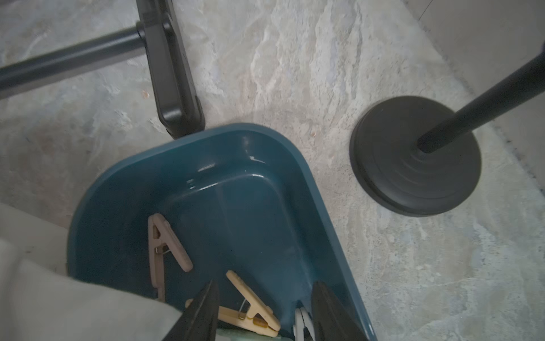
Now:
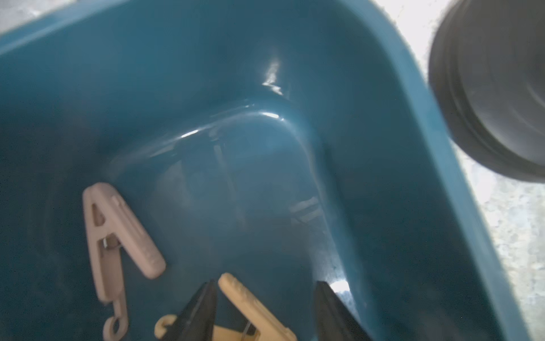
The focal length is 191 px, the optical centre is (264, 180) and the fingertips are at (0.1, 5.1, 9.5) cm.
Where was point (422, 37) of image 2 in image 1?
[344, 134]
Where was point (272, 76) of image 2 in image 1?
[255, 156]
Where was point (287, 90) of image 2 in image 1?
[264, 161]
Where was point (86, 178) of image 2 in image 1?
[149, 210]
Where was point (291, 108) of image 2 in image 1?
[269, 170]
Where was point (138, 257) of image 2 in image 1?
[179, 258]
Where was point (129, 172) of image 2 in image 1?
[172, 207]
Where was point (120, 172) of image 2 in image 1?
[167, 207]
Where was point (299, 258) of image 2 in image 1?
[276, 260]
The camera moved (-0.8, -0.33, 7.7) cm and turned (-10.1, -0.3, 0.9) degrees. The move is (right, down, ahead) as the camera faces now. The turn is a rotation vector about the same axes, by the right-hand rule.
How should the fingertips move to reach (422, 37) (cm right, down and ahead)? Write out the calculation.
Match in image 1: (344, 134)
Lens distortion: small
Corrected for the turn = (344, 134) rotated by (10.1, 0.3, -0.9) degrees = (349, 95)
Parallax in x = 349 - 422 = -73 px
Pixels from centre = 349 - 264 = 85 px
Depth = (focal length × move right - pixels from centre × move ahead) / parallax = (191 × (-0.8) - 85 × 7.7) / (-73) = (-152.8 - 654.5) / (-73) = -807.3 / (-73) = 11.1 cm
Right of the camera ≈ 9.2 cm
Down from the camera ≈ -7.8 cm
Offset = (right, down, depth) - fingertips = (9.2, -7.8, 11.1) - (0.1, 5.1, 9.5) = (9.1, -12.9, 1.6) cm
Between the fingers? no
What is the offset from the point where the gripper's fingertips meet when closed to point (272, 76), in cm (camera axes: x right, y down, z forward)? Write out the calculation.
Match in image 1: (255, 156)
Lens distortion: small
Corrected for the turn = (255, 156) rotated by (10.1, 0.3, -0.9) degrees = (255, 121)
Parallax in y = 121 - 76 = 45 px
Pixels from centre = 121 - 180 = -59 px
Depth = (focal length × move down - pixels from centre × move ahead) / parallax = (191 × (-0.33) - (-59) × 7.7) / 45 = (-63.03 - (-454.3)) / 45 = 391.27 / 45 = 8.7 cm
Right of the camera ≈ 0.4 cm
Down from the camera ≈ -4.4 cm
Offset = (right, down, depth) - fingertips = (0.4, -4.4, 8.7) - (0.1, 5.1, 9.5) = (0.3, -9.5, -0.8) cm
Between the fingers? no
